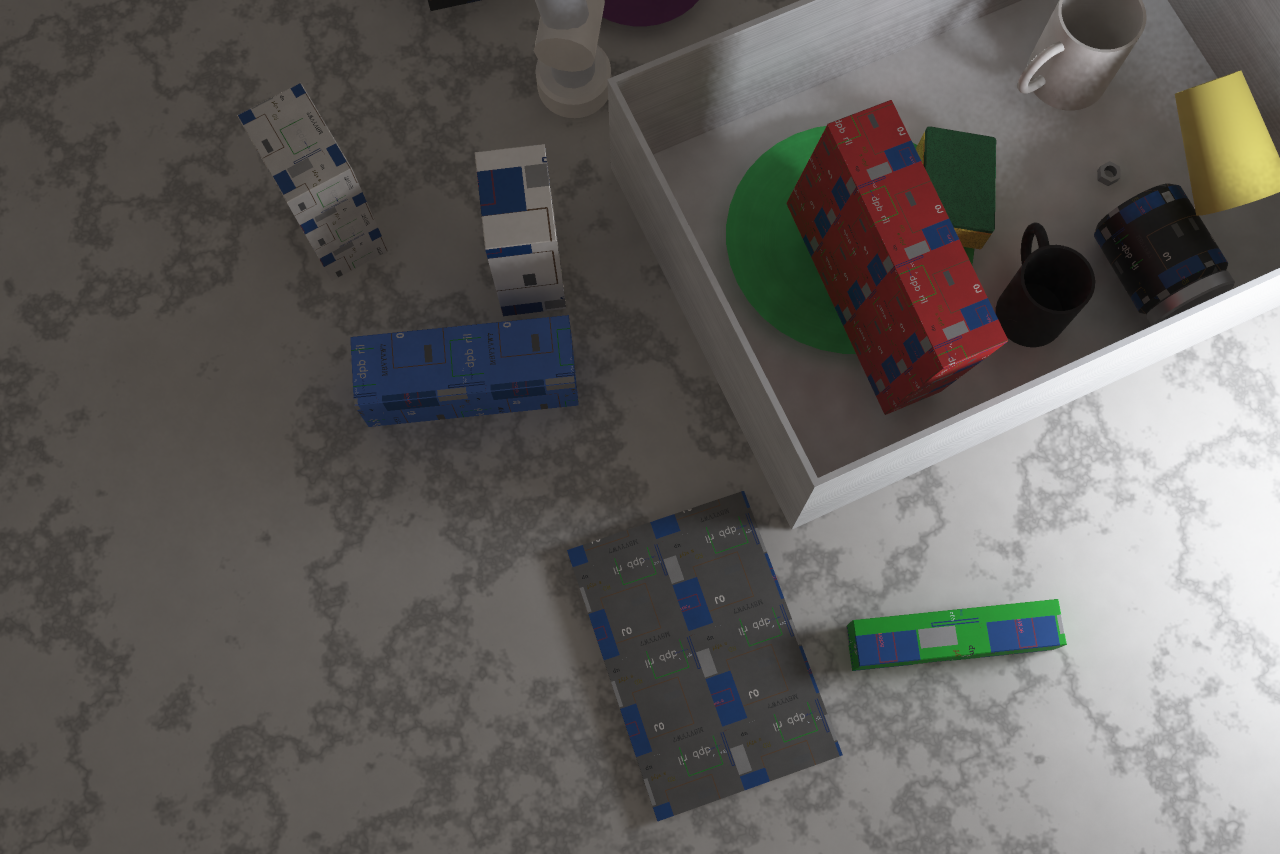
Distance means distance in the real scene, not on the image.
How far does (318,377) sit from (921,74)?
2.190 ft

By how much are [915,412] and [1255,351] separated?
0.33 meters

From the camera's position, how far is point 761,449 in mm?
1233

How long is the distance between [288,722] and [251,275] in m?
0.43

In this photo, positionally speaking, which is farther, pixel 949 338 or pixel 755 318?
pixel 755 318

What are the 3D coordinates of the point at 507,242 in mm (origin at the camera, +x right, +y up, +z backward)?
(-112, 156, -1158)

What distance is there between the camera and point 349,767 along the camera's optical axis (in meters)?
1.20

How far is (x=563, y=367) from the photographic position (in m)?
1.23

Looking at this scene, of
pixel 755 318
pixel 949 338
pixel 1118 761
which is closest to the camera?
pixel 949 338

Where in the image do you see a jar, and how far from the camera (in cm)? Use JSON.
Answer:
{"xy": [1163, 253], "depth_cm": 124.0}

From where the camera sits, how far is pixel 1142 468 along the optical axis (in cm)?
127.4

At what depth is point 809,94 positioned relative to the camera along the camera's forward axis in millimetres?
1375

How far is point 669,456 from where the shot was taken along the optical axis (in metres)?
1.28

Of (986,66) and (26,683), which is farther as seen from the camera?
(986,66)

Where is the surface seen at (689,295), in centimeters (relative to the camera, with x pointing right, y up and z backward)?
(4.5, 12.0, -125.0)

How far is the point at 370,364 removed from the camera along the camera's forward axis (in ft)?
4.02

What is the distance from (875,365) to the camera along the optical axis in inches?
48.89

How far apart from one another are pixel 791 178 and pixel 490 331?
0.34 m
